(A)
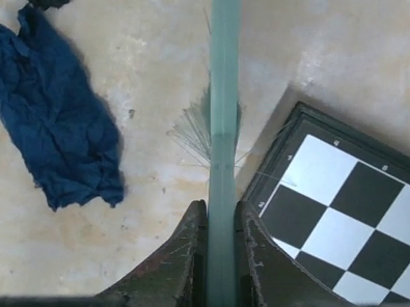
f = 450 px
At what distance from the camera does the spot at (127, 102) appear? 287 millimetres
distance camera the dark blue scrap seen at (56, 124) 281 millimetres
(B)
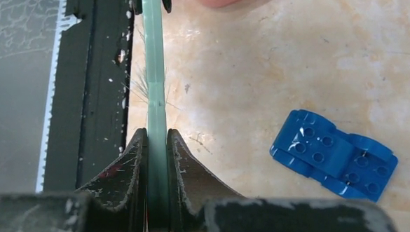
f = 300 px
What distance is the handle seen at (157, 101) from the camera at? 140 millimetres
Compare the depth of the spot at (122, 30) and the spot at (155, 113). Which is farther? the spot at (122, 30)
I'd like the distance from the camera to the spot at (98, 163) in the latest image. 373 millimetres
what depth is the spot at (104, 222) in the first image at 318 millimetres
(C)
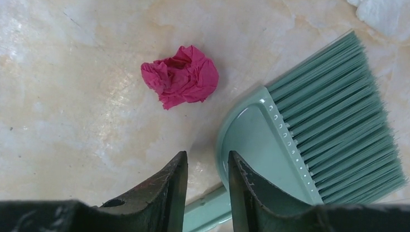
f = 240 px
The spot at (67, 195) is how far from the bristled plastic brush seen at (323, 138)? 174 millimetres
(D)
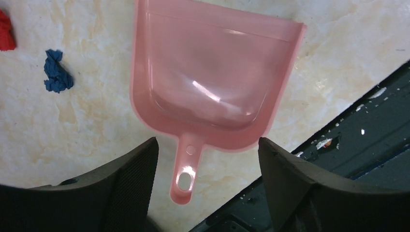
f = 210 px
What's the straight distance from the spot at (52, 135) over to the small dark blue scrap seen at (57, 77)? 114 millimetres
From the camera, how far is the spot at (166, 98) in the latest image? 231 millimetres
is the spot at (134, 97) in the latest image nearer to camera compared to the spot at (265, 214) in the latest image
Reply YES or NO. YES
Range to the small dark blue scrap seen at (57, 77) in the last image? 230 millimetres
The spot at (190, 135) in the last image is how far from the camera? 217 millimetres
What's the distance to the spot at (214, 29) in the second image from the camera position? 365 millimetres
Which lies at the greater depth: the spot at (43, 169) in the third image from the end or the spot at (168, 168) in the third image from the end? the spot at (43, 169) in the third image from the end
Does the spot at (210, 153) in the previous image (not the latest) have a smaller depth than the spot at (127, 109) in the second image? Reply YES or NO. YES
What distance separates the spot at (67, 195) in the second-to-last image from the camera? 161 millimetres
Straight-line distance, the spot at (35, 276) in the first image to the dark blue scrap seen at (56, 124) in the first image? 126 millimetres
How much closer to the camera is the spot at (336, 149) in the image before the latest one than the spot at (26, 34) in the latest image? 72 millimetres
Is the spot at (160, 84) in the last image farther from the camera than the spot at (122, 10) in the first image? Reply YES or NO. NO
